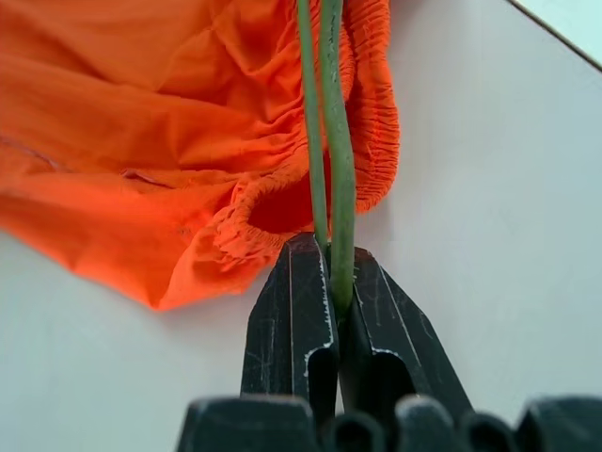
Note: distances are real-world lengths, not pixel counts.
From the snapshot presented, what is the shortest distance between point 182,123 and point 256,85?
0.117 feet

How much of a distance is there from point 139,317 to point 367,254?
0.10 metres

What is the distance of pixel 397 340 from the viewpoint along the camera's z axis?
61 millimetres

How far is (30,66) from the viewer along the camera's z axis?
163 mm

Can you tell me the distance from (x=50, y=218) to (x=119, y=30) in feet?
0.31

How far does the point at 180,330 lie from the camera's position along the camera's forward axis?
0.461 ft

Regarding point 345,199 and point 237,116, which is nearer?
point 345,199

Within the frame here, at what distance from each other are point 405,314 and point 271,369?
0.03 m

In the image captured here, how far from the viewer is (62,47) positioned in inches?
6.58

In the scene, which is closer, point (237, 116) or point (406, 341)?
point (406, 341)

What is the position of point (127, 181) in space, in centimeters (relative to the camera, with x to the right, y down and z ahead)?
(-6.4, -1.7, 14.1)

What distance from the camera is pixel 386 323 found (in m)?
0.06

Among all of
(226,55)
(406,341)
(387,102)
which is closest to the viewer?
(406,341)

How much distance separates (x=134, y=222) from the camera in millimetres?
140

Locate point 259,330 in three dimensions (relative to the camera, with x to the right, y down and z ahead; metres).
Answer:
(-0.006, 0.018, 0.063)

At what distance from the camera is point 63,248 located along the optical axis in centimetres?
14.3

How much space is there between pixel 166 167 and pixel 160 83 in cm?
3.8

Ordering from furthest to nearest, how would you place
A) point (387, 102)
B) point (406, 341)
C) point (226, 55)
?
point (226, 55) → point (387, 102) → point (406, 341)

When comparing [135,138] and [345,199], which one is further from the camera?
[135,138]

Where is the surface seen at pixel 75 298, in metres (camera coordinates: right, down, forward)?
(-0.088, 0.030, 0.147)

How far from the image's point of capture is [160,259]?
139 millimetres

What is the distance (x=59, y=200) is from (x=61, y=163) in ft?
0.06

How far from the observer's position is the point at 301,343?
59 mm
